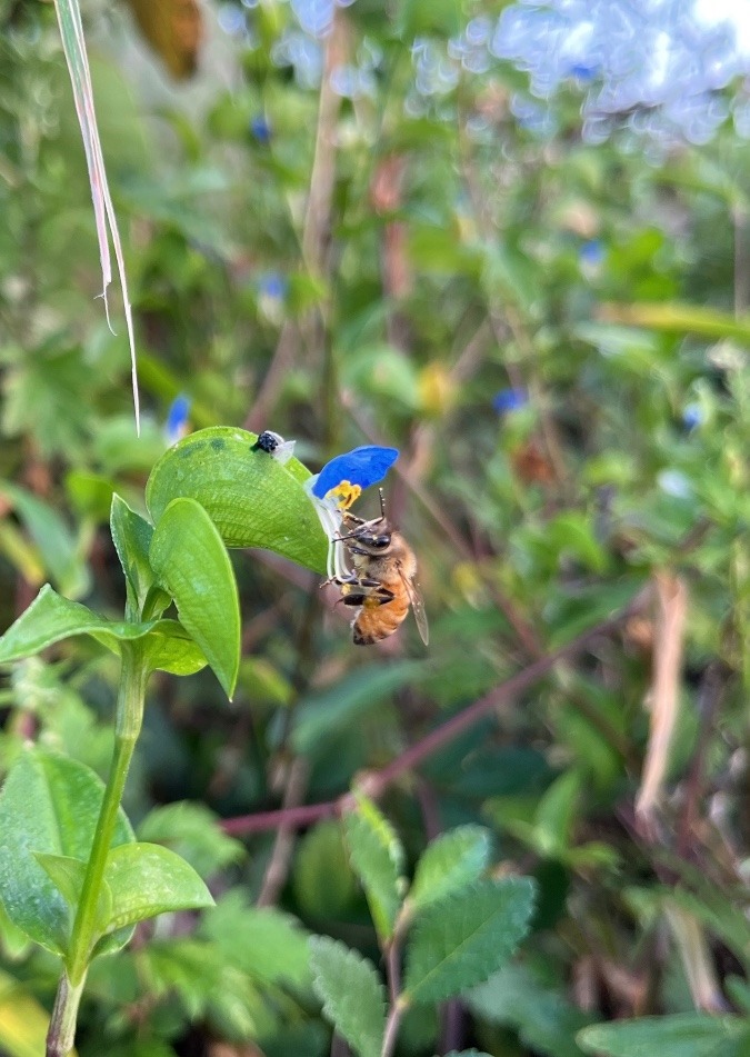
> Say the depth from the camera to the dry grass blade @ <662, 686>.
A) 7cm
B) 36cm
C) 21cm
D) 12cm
C) 21cm
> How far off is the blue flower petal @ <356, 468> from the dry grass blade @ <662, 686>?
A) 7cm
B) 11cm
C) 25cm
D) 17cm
B) 11cm
